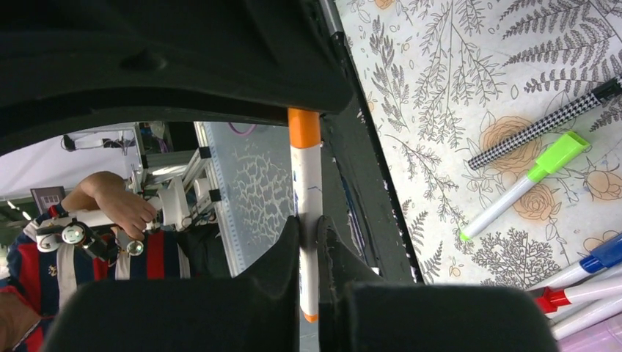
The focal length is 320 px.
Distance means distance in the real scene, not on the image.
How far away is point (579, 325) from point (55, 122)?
0.275 m

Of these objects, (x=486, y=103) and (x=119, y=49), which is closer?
(x=119, y=49)

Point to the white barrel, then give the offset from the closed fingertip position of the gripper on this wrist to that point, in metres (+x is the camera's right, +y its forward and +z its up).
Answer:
(306,183), offset (-0.002, -0.016, 0.017)

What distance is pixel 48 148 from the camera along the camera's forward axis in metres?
2.715

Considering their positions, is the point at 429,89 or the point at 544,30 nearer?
the point at 544,30

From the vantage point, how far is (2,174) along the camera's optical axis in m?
2.631

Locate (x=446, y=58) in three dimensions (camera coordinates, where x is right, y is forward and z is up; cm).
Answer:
(10.5, 24.9, 9.6)

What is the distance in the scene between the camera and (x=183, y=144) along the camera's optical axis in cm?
272.1

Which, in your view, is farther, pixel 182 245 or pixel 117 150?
pixel 117 150

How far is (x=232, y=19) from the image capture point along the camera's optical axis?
9.2 centimetres

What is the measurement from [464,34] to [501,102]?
59mm

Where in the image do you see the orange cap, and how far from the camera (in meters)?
(304, 128), 0.125 meters

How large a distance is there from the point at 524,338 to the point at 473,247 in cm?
25.5

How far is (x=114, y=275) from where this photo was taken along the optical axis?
883 mm

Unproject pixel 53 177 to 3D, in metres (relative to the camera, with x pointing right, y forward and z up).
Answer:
(-2.301, 2.775, 0.022)

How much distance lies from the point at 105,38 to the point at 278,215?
0.467m

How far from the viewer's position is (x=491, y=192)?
23.7 cm

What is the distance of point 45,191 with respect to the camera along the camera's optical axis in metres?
2.769

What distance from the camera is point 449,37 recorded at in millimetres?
243
